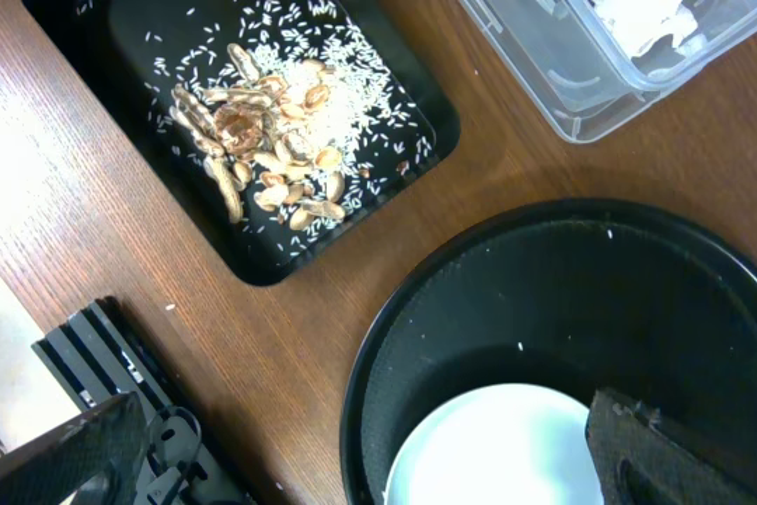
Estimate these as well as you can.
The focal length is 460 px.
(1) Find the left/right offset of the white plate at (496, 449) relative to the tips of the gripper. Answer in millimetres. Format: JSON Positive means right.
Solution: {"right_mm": 99}
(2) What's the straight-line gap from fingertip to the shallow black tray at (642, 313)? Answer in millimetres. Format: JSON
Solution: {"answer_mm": 339}
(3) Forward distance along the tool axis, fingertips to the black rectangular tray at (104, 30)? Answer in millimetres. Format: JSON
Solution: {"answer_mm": 307}
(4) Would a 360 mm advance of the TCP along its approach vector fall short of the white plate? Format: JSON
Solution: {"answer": false}
